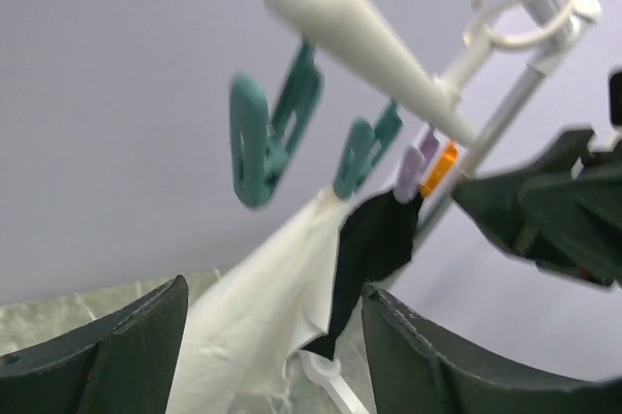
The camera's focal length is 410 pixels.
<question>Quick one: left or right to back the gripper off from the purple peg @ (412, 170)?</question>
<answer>left</answer>
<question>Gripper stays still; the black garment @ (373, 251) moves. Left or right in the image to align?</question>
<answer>left</answer>
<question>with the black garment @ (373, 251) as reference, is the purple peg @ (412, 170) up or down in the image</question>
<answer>up</answer>
